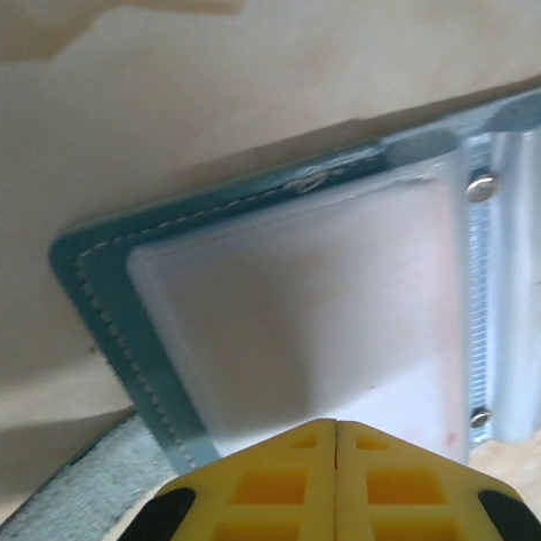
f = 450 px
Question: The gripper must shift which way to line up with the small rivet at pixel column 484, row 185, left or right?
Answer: right

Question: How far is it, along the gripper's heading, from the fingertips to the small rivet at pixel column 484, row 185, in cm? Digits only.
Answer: 1.9

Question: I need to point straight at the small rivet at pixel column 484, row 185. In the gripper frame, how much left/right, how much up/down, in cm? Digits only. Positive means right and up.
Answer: [2.9, 4.9]

